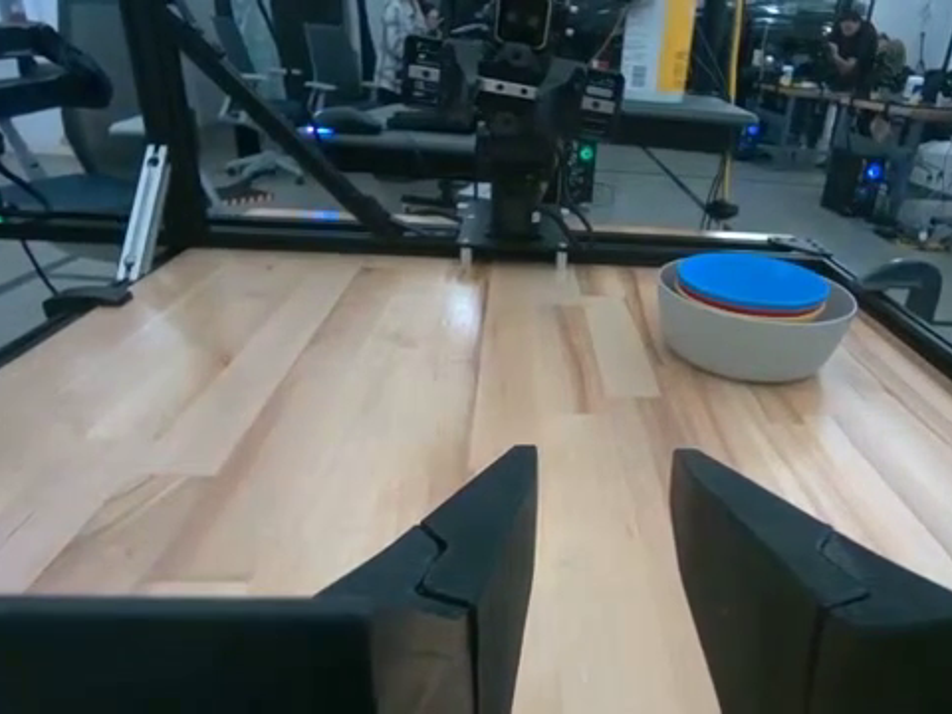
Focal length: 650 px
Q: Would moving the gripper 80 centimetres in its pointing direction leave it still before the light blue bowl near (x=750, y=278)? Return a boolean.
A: False
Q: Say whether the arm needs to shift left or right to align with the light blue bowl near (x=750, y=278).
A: right
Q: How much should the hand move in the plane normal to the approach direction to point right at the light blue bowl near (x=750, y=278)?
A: 14.6 centimetres right and 6.4 centimetres down
